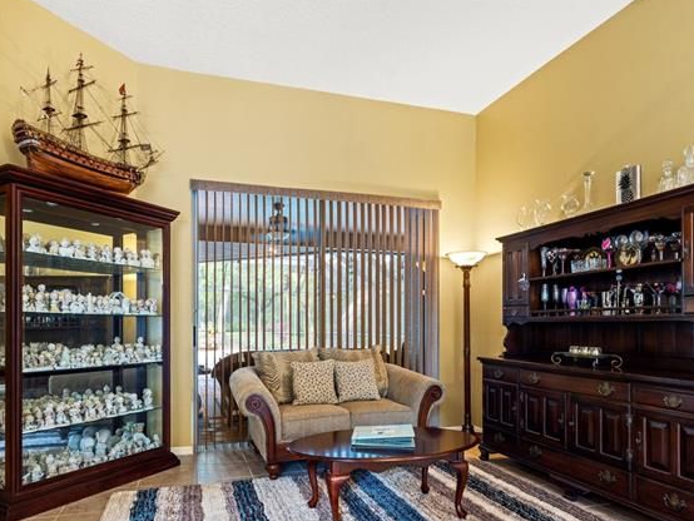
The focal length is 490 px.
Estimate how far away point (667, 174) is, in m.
3.06
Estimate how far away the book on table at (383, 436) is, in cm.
287.5
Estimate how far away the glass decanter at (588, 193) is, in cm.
372.9
